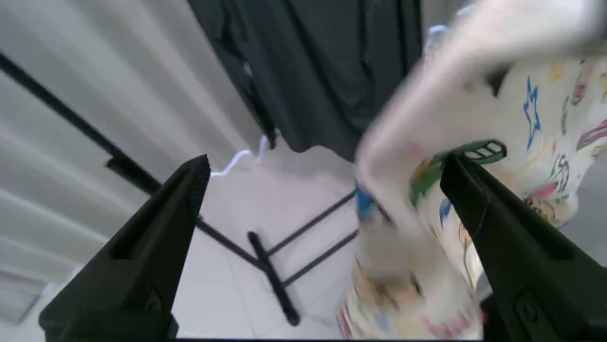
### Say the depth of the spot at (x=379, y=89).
0.622 meters.

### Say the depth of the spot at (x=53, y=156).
1.103 meters.

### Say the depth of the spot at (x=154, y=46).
1.051 meters.

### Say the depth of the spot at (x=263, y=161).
1.487 meters.

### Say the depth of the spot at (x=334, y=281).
1.058 meters.

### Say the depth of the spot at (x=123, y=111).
1.147 meters.

